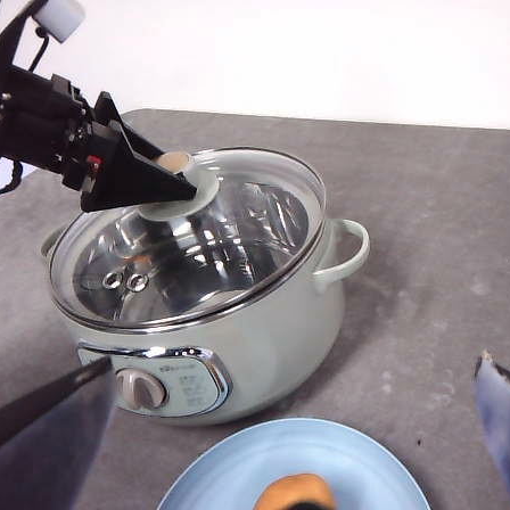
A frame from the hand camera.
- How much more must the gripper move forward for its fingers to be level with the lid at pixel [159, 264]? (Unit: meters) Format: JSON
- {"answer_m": 0.364}
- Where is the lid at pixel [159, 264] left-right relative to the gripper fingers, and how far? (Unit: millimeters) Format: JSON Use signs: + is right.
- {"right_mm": -136}
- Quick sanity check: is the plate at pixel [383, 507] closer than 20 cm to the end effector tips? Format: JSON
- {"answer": false}
